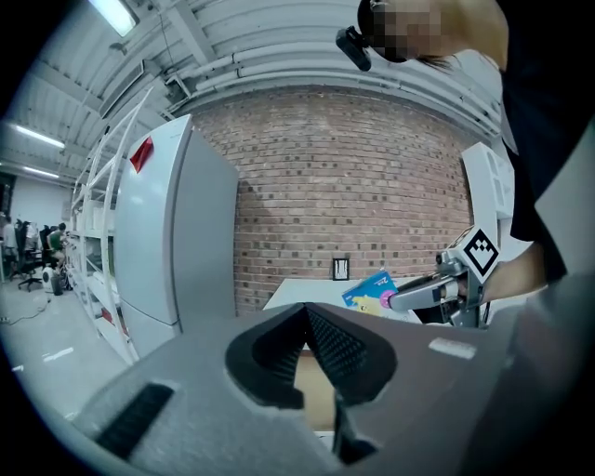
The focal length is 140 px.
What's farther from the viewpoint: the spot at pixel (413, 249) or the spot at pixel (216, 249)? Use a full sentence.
Comparing the spot at pixel (216, 249) and the spot at pixel (413, 249), the more distant object is the spot at pixel (413, 249).

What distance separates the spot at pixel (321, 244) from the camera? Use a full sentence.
Relative to the camera, the spot at pixel (321, 244) sits at a depth of 932 millimetres.

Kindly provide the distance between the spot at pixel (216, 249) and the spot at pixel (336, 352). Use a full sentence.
The spot at pixel (336, 352) lies at a distance from the spot at pixel (216, 249) of about 800 millimetres.

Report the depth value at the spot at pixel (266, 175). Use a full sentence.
From the look of it, the spot at pixel (266, 175) is 967 millimetres from the camera.

